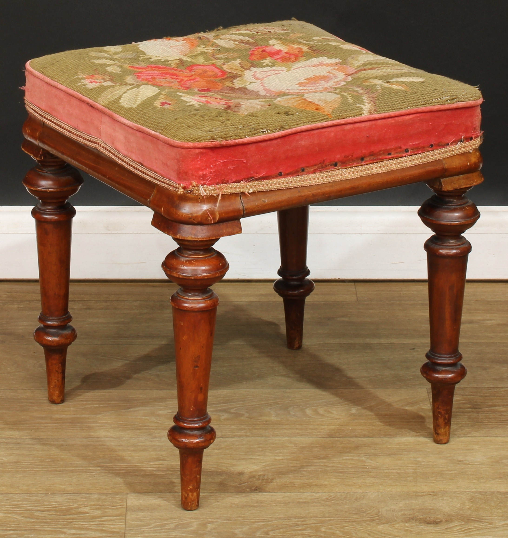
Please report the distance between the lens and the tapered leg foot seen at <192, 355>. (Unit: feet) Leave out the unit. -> 4.5
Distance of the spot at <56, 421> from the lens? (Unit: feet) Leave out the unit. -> 5.4
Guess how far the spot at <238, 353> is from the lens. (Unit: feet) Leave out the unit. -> 6.0
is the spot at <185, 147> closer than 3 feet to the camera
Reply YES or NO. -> NO
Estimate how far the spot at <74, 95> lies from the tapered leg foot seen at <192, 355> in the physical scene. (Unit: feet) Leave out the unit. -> 1.1
